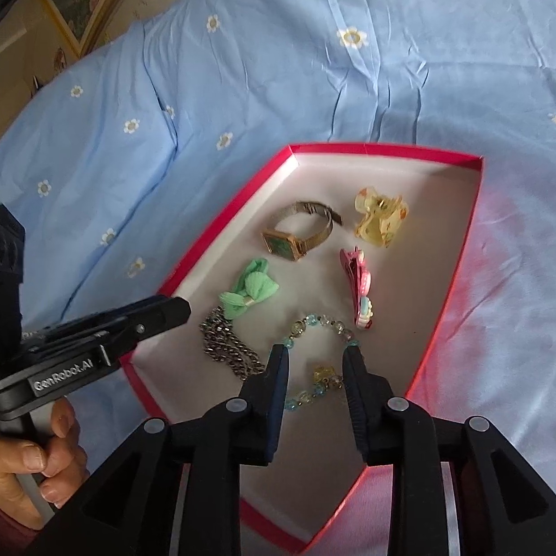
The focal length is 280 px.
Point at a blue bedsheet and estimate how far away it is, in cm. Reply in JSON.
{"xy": [122, 159], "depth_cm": 53.3}
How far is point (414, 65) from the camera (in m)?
0.285
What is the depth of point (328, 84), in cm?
35.6
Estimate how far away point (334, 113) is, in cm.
35.9
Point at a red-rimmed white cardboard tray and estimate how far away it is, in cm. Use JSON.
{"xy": [291, 502], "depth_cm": 11.1}
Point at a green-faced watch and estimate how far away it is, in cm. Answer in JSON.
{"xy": [283, 244], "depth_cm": 20.6}
